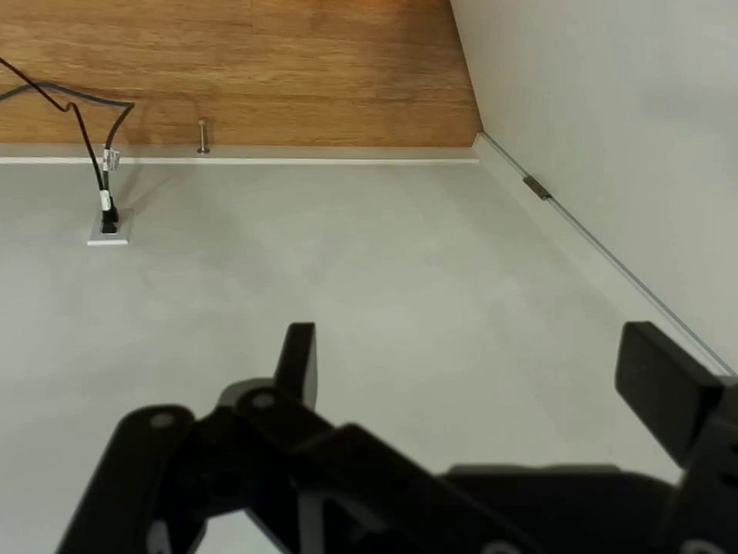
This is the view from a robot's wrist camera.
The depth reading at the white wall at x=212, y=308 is 88 centimeters.
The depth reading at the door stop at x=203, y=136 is 131 centimeters.
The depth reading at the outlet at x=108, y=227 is 102 centimeters.
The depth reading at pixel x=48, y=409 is 70 centimeters.
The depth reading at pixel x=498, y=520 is 8 centimeters.
